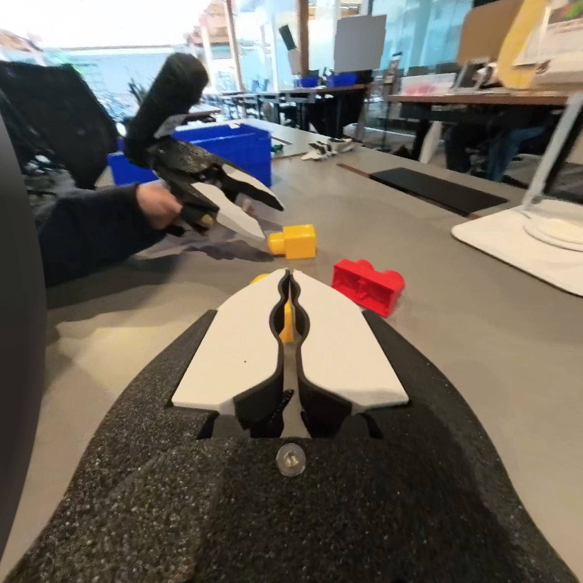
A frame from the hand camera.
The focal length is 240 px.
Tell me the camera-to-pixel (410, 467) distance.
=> 0.047 m.
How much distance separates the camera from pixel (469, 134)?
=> 1.720 m.
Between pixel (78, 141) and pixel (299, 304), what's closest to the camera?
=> Pixel (299, 304).
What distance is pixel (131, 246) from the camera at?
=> 0.312 m.
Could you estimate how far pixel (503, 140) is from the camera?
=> 1.528 m.
